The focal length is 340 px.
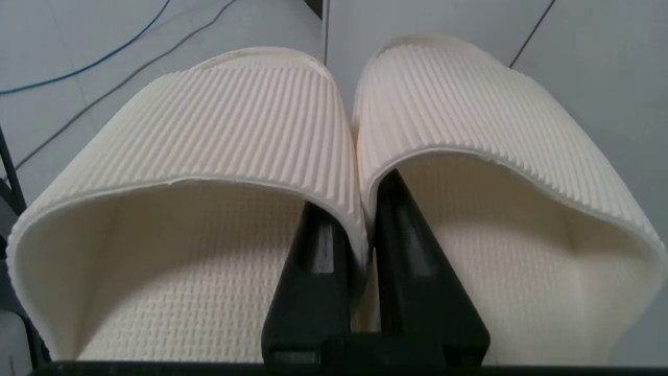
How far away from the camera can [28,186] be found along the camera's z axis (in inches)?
28.29

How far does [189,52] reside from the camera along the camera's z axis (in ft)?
3.367

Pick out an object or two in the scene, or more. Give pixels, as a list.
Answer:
- white slippers (251, 157)
